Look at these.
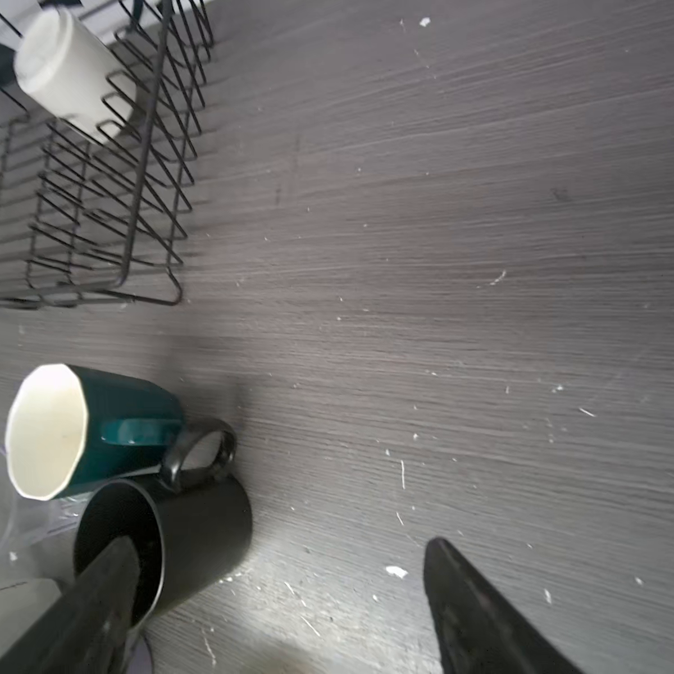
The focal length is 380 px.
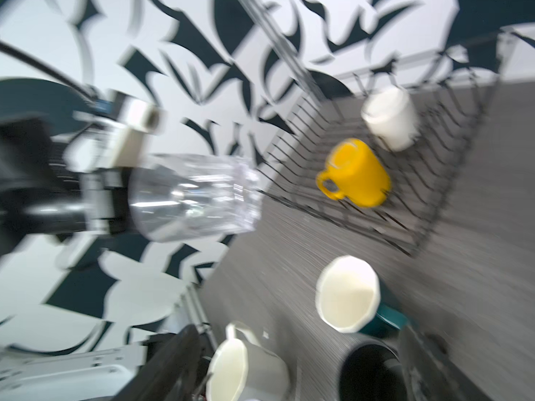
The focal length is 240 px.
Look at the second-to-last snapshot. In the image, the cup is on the left.
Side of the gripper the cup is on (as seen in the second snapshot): right
